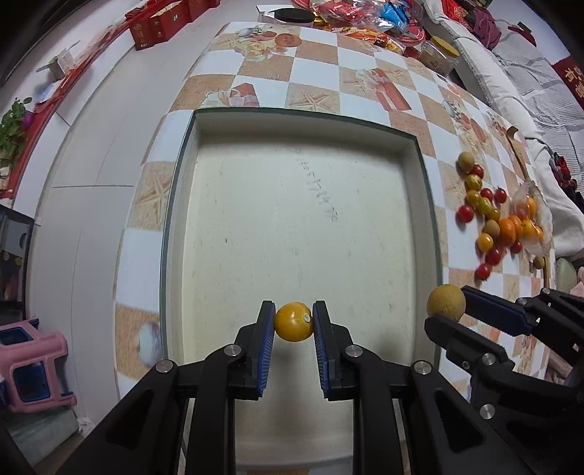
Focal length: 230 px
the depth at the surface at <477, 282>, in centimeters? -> approximately 20.4 cm
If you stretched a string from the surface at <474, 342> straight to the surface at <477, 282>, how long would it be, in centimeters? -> approximately 18.5 cm
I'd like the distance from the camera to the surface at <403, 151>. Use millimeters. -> approximately 206 mm
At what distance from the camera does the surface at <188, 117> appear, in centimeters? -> approximately 18.8 cm
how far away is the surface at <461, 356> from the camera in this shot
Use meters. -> approximately 0.080 m
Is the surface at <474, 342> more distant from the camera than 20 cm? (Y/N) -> N
